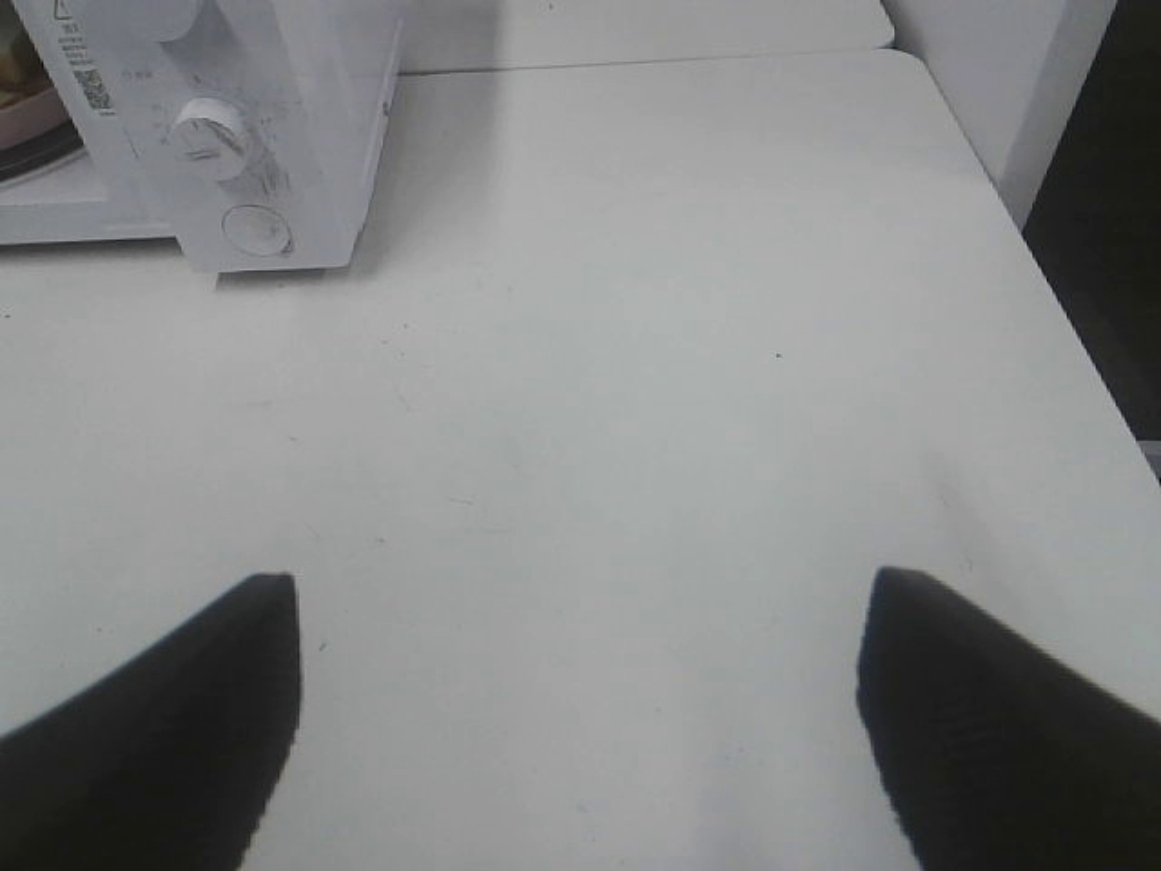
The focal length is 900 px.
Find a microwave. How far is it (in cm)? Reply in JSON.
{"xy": [220, 126], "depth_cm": 43.9}
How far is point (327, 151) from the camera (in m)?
0.49
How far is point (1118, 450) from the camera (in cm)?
44.1
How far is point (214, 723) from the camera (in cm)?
9.4
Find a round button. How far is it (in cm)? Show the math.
Pixel: (256, 231)
Edges: (224, 231), (289, 231)
Size in the image = 289 - 224 = 65 px
Actual size ≈ 3.6 cm
Depth = focal length * actual size / size in the image = 900 * 3.6 / 65 = 49.8 cm
